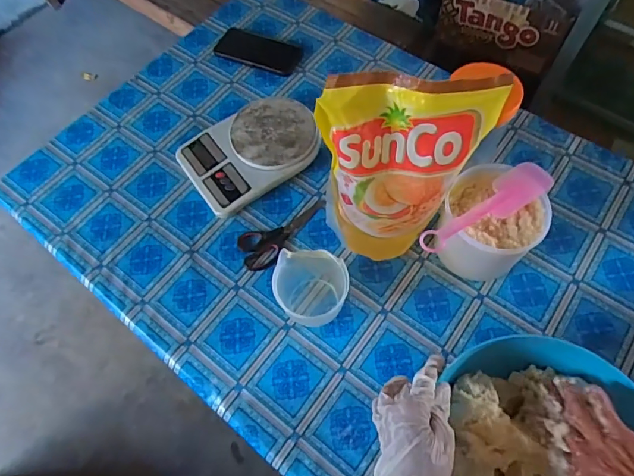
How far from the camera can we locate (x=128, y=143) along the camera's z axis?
737 mm

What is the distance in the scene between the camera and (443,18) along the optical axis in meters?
1.098

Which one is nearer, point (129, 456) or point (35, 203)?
point (35, 203)

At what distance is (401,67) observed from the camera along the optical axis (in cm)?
79.6

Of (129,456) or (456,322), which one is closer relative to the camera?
(456,322)

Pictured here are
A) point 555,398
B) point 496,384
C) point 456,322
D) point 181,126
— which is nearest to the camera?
point 555,398

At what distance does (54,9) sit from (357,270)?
1.939m

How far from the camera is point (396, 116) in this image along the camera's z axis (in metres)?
0.449

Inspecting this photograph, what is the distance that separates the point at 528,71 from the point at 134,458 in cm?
149.1

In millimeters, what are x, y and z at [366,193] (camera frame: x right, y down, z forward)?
(58, -52, 499)

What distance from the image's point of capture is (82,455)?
44.74 inches

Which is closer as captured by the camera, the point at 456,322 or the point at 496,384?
the point at 496,384

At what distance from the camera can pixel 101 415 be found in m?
1.193

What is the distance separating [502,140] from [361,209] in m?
0.343

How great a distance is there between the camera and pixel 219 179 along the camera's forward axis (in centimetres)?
67.8

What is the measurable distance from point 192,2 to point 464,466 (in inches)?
55.41

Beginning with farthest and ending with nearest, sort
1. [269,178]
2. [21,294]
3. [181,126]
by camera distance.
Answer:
[21,294] → [181,126] → [269,178]

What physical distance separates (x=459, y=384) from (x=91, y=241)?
562 millimetres

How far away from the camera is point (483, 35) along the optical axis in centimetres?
106.4

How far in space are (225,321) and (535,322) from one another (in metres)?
0.422

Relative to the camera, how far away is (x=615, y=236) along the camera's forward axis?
61.7cm

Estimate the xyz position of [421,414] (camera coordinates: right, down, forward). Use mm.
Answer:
(101, 171, 412)

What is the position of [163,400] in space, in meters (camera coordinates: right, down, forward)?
(-0.435, 0.460, 1.209)
